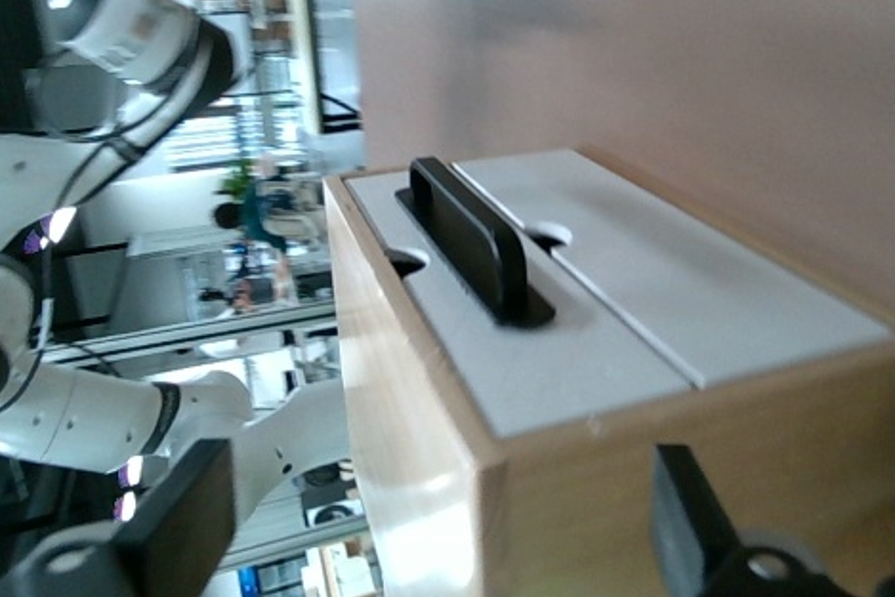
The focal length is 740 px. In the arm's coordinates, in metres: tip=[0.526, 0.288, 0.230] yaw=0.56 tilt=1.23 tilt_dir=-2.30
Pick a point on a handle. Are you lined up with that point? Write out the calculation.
Handle: pixel (460, 222)
Where the gripper would land if it went straight down: right of the image
Offset right in the image: about -0.196 m
Offset up in the image: about -0.035 m
Image right, in the arm's axes = (cos(yaw), sin(yaw)) = (cos(0.56), sin(0.56)) = (0.847, 0.531)
Image up, in the arm's axes = (-sin(yaw), cos(yaw)) = (-0.531, 0.847)
Move = offset right * image right + offset up * image up = -0.196 * (0.847, 0.531) + (-0.035) * (-0.531, 0.847) = (-0.147, -0.134) m
New position = tip + move = (0.526, 0.288) + (-0.147, -0.134) = (0.379, 0.154) m
Length of the move = sqrt((-0.147)^2 + (-0.134)^2) = 0.199 m
Lined up (within 0.02 m)? 0.199 >= 0.02, so no
